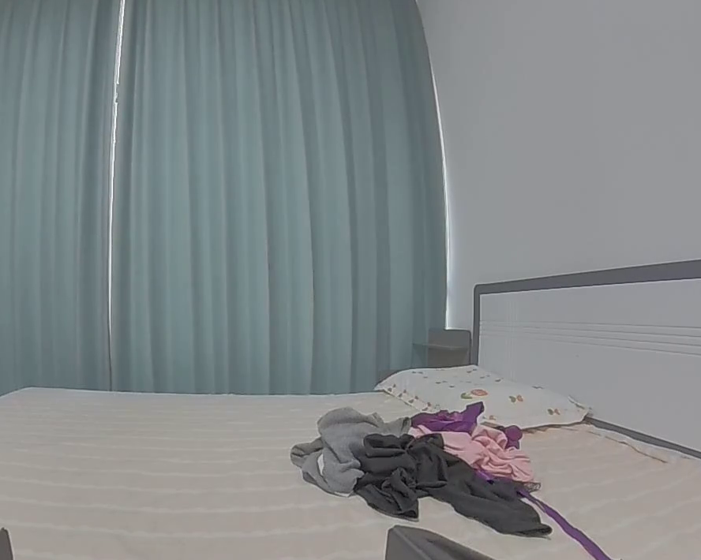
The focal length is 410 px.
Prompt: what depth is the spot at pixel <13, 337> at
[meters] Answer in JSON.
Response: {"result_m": 1.56}

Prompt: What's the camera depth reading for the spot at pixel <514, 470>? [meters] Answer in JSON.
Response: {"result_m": 0.77}

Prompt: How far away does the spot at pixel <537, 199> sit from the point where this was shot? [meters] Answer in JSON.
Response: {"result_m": 1.55}

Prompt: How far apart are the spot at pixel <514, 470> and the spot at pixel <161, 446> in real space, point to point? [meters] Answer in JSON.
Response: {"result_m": 0.76}

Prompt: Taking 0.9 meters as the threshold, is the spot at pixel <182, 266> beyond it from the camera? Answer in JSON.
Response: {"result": true}

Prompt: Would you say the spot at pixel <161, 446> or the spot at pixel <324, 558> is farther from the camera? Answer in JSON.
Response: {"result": "spot at pixel <161, 446>"}

